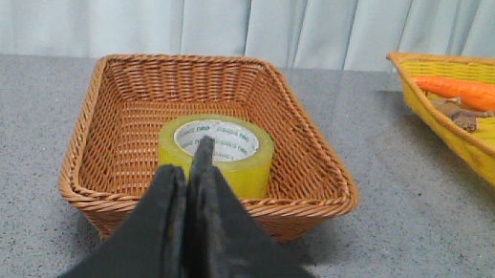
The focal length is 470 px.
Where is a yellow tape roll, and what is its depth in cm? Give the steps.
Pixel: (244, 147)
Edges: (162, 127), (270, 170)
Apparent size = sqrt((270 - 162)**2 + (170 - 127)**2) = 116 px
Actual size ~ 11.3 cm
Depth = focal length * actual size / apparent size = 470 * 11.3 / 116 = 45.8 cm
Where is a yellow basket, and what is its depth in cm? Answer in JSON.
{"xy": [477, 147], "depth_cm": 49.9}
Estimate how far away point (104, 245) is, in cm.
7.9
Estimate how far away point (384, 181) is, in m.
0.53
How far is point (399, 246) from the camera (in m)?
0.43
